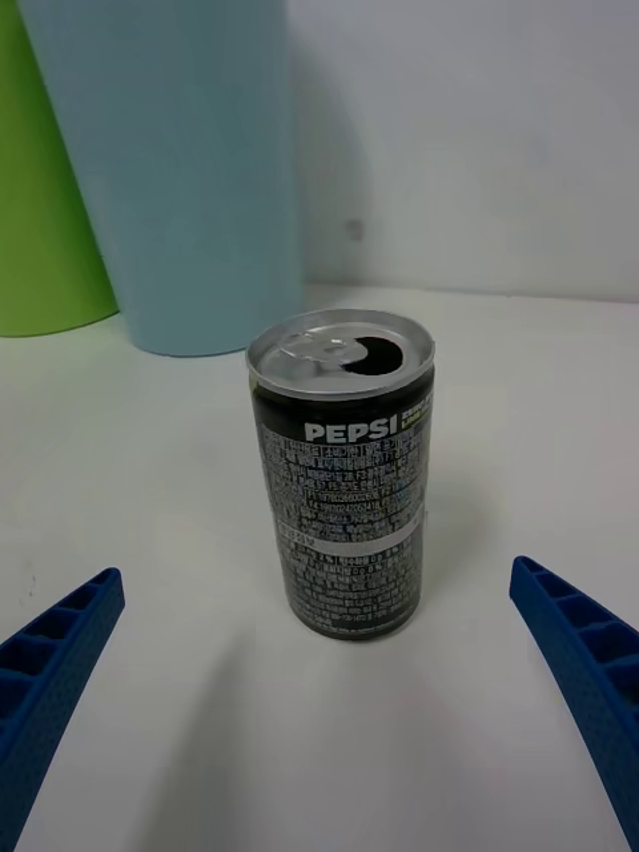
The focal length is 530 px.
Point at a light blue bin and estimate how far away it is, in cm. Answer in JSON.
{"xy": [180, 149], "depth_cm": 30.1}
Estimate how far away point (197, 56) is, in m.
0.278
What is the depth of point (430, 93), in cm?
37.2
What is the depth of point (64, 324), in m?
0.435
